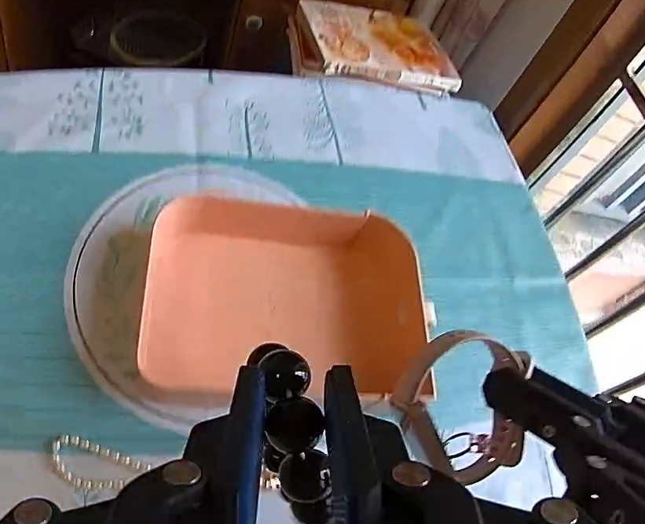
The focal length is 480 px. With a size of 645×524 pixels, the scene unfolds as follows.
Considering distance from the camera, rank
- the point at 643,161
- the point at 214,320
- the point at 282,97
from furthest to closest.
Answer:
the point at 643,161 → the point at 282,97 → the point at 214,320

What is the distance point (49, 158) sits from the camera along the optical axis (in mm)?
337

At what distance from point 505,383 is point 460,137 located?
358 millimetres

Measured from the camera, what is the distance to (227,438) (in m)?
0.087

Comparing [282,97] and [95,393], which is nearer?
[95,393]

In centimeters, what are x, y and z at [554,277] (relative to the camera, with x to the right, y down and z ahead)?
(22.9, 1.5, 43.9)

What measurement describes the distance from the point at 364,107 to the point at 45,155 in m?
0.305

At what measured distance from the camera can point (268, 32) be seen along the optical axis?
2.981 ft

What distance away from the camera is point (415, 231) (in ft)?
1.348

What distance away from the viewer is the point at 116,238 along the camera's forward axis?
0.325 metres

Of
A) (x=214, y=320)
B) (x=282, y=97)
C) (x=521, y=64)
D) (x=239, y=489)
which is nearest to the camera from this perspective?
(x=239, y=489)

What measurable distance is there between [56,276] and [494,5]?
0.919 metres

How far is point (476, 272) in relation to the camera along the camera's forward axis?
1.348 ft

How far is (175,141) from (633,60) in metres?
0.750

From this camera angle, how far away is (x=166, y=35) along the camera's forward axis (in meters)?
1.064

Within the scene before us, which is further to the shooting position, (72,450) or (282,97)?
(282,97)

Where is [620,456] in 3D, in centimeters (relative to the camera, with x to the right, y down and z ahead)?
(10.5, 6.7, 13.6)

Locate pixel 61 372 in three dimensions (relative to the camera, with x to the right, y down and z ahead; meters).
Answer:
(-0.165, 0.071, 0.270)

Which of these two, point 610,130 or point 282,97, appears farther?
point 610,130

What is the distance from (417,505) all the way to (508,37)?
0.969m

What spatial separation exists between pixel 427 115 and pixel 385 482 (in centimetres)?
47.5

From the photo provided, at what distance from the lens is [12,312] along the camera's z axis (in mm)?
275

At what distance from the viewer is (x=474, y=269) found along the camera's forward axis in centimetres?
41.1
